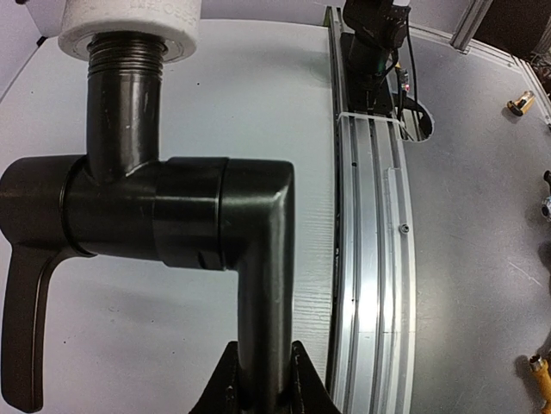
1. I want to know how far the spot at pixel (132,308) is from the camera. Tell me briefly.
Maybe 294 mm.
2. Say how far the spot at pixel (22,128) is from the spot at pixel (209,59). Tell me briefly.
380 mm
3. How far from the spot at pixel (466,325) is the spot at pixel (181,363)? Tell me briefly.
Roughly 336 mm.
4. From where the camera stands, is the spot at pixel (466,325) or the spot at pixel (22,128) closer? Tell me briefly.
Closer: the spot at pixel (466,325)
5. What's the camera depth reading for the spot at pixel (209,59)? Tell me briefly.
Estimated at 467 mm.
6. So how far is the spot at pixel (223,228) from the spot at pixel (132,308)? Tell me briefly.
Approximately 299 mm.
